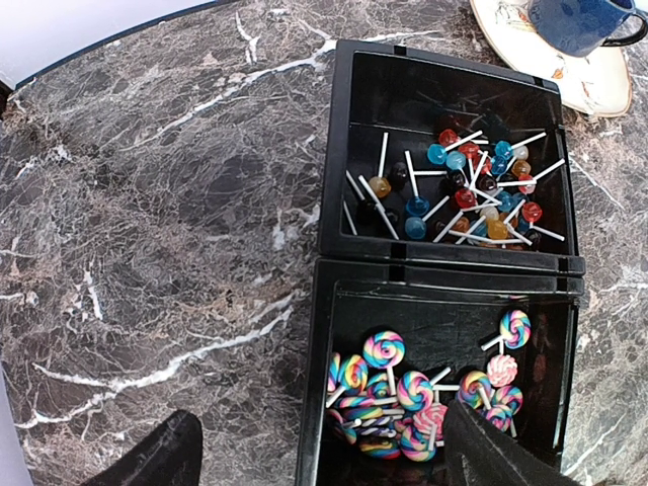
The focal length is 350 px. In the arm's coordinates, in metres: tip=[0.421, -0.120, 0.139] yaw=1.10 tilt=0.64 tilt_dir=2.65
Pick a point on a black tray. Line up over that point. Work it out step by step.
Black tray: at (410, 93)
Where the gripper would land: (321, 395)
Error right in the image ≈ 0.060 m
Error up in the image ≈ 0.165 m
Image right, in the arm's axes = (cos(yaw), sin(yaw)) = (cos(1.10), sin(1.10)) = (0.454, 0.891)
Image up, in the arm's axes = (-sin(yaw), cos(yaw)) = (-0.891, 0.454)
Move = error right × image right + error up × image up = 0.060 × (0.454, 0.891) + 0.165 × (-0.891, 0.454) = (-0.120, 0.128) m
New position = tip + move = (0.421, -0.120) + (-0.120, 0.128) = (0.301, 0.008) m
Distance to move = √((-0.120)² + 0.128²) = 0.175 m
Lined up already (within 0.02 m)? 0.175 ≥ 0.02, so no
